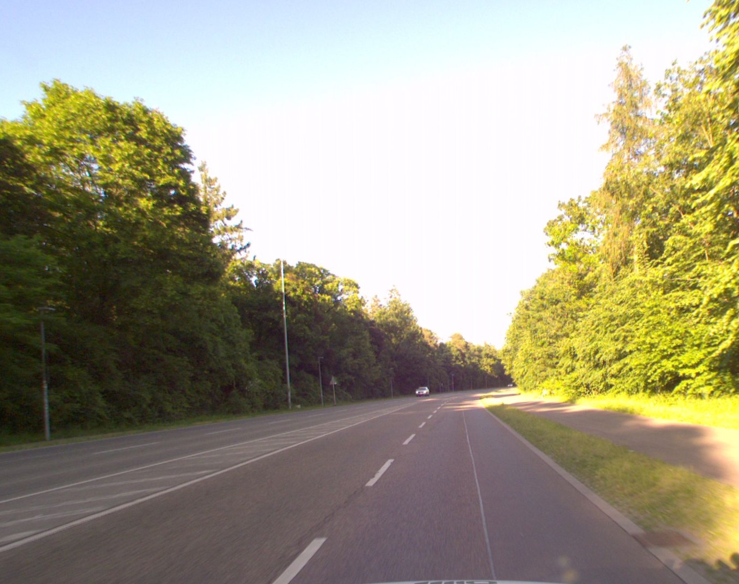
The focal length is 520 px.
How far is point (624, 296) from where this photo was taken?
24700 millimetres

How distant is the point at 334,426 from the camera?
72.9 ft

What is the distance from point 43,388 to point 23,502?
19.3m

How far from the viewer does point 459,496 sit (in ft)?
22.4

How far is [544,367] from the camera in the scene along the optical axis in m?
47.4

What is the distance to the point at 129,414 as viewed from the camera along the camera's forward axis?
2848 centimetres

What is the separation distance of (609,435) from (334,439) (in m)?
8.26

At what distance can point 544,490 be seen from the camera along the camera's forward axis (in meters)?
7.09

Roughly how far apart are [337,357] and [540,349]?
28585 mm

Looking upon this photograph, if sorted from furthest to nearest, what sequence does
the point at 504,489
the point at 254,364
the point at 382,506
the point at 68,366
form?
the point at 254,364, the point at 68,366, the point at 504,489, the point at 382,506

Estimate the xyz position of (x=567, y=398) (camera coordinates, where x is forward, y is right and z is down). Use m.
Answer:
(35.13, 14.35, 7.40)

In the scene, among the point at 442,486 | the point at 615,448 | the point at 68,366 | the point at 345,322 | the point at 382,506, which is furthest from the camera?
the point at 345,322

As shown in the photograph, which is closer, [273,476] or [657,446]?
[273,476]

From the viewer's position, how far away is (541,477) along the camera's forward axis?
8.11 meters

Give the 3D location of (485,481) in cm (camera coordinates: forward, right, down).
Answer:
(781, 186, 298)

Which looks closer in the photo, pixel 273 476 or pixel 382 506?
pixel 382 506

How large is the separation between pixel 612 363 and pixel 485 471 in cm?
2298

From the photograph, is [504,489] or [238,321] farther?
[238,321]

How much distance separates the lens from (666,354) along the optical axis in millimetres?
20696

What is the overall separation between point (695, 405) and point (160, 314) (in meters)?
26.6

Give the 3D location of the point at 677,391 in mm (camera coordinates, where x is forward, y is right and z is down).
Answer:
(22482, 14680, 4529)

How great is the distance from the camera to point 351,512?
245 inches

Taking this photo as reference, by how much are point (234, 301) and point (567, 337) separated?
1273 inches
